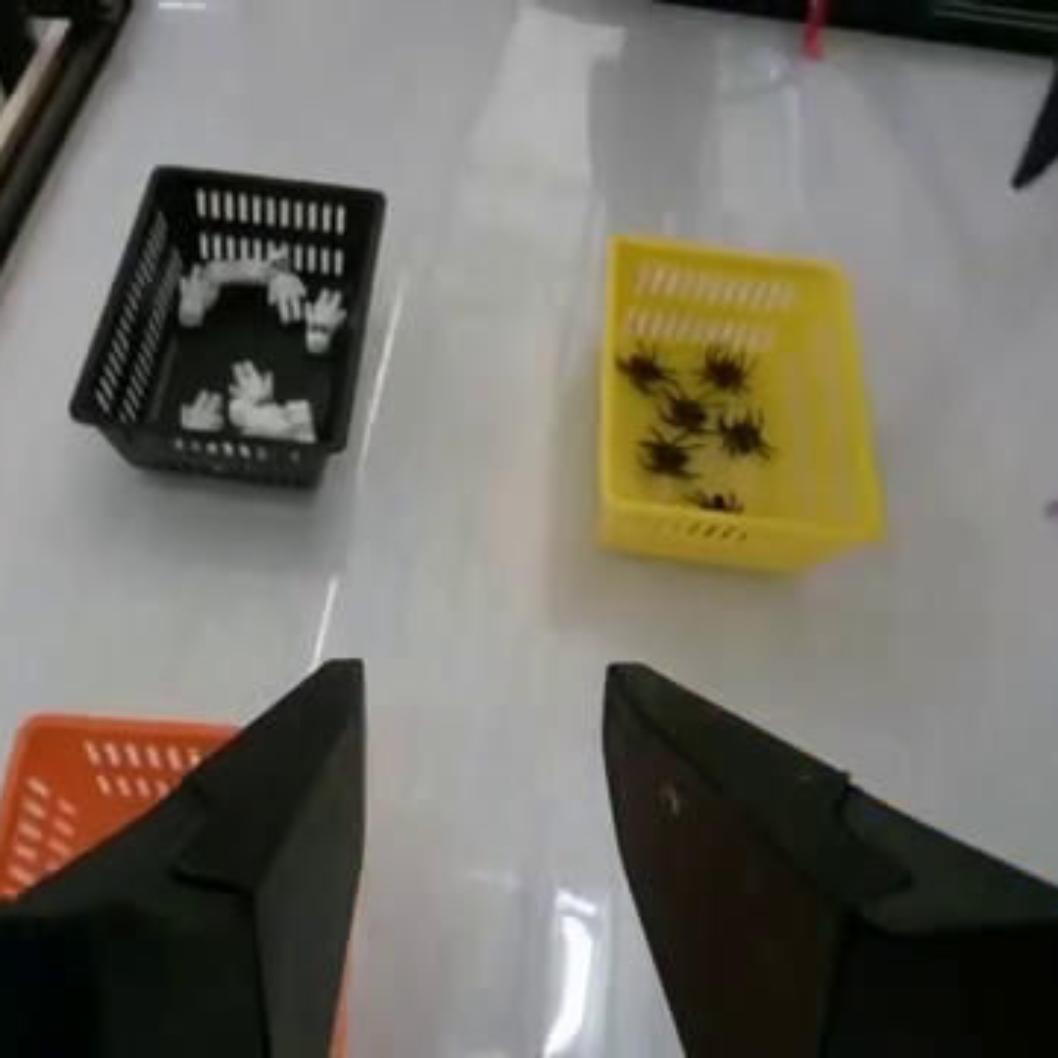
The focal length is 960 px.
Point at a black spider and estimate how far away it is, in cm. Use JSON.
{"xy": [665, 454], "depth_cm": 45.0}
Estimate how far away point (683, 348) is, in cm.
48.3
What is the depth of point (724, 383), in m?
0.472
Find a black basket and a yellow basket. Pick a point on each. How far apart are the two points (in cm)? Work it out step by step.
Black basket: pixel (213, 216), depth ≈ 47.2 cm
Yellow basket: pixel (703, 298), depth ≈ 46.5 cm
Difference in the image plane ≈ 24.5 cm
Depth difference = 47.2 - 46.5 = 0.7 cm
Total distance = sqrt(difference in the image plane^2 + depth difference^2) = sqrt(24.5^2 + 0.7^2) = 24.5 cm
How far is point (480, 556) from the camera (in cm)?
42.1
